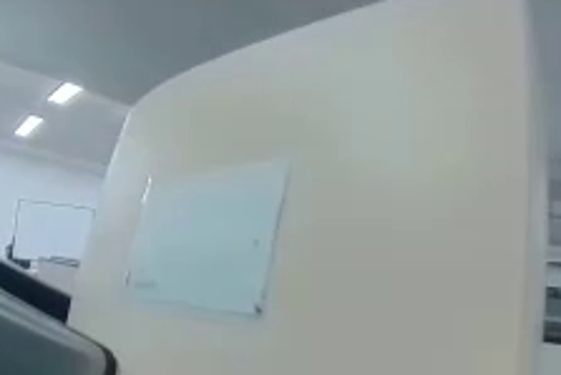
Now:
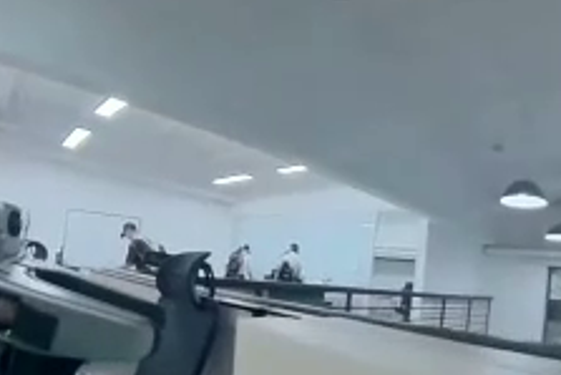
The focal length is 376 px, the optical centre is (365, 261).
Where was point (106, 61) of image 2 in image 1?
[60, 44]
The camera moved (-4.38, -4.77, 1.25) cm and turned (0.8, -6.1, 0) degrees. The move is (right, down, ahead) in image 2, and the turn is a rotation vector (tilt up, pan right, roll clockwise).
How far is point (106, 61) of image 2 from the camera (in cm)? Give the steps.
Match in image 1: (60, 44)
Lens distortion: too large to triangulate
Depth by eye ≈ 205.7 cm
